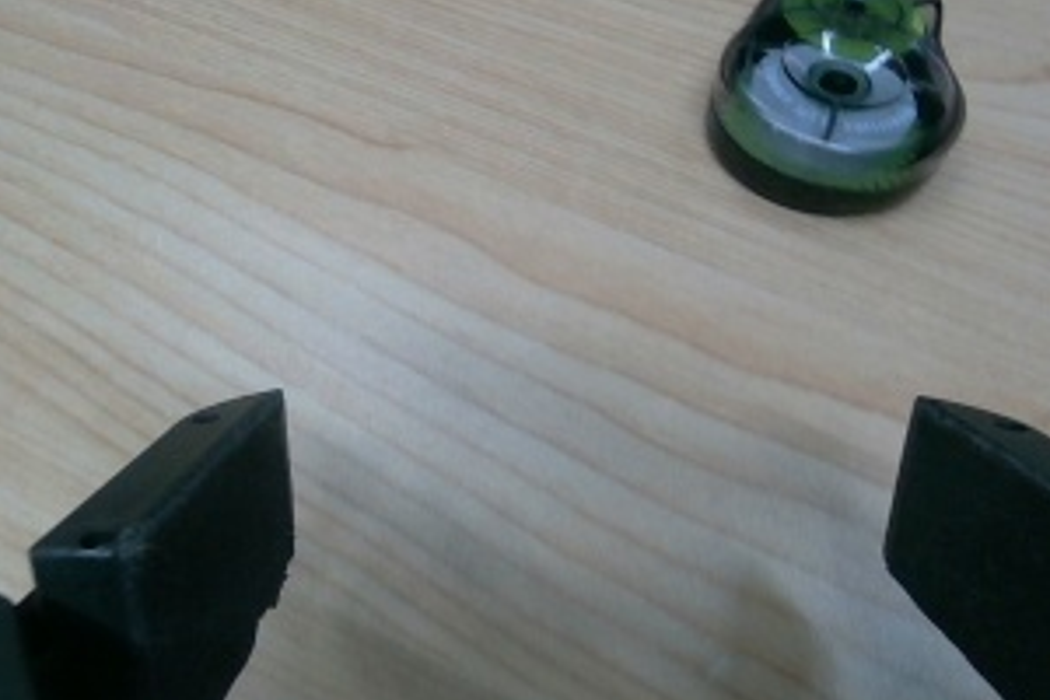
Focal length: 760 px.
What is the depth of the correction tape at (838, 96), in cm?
14.7
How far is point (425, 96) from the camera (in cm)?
16.9
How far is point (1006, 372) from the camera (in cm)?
13.5
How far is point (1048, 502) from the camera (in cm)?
7.1
